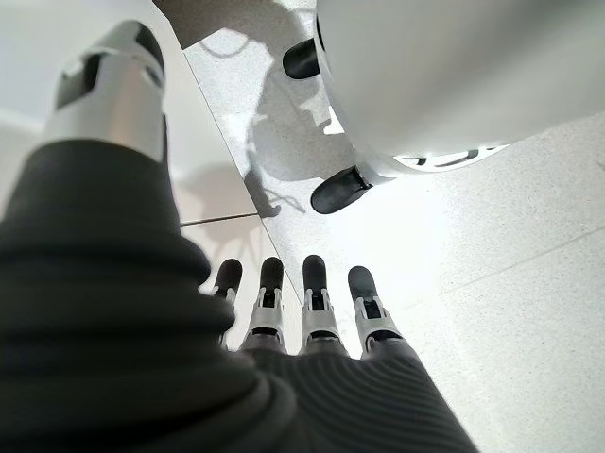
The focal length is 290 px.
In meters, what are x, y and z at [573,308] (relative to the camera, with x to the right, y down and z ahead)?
(0.516, 0.176, 0.546)

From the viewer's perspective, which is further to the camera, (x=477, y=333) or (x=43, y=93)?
(x=477, y=333)

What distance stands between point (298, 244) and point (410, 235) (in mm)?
215

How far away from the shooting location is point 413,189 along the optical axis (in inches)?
22.61

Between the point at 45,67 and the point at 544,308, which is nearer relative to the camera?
the point at 45,67

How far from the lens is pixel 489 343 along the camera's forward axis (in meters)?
0.55

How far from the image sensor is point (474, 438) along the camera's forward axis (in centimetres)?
53.6

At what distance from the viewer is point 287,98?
0.61 metres

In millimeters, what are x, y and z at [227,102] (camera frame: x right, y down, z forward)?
(-116, -222, 621)

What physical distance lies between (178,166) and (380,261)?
41.4 centimetres

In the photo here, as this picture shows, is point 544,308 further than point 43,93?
Yes

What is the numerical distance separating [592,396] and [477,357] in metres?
0.20

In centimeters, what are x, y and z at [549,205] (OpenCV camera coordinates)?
(48.2, -0.7, 55.5)

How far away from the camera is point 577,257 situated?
0.55 metres

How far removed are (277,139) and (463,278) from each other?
441 mm

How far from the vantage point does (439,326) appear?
556mm

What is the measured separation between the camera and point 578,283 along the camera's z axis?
0.55 meters

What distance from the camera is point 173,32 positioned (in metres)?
0.57

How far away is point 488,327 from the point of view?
1.807 ft

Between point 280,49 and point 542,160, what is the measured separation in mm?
535

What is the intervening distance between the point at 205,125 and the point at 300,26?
29.6 centimetres
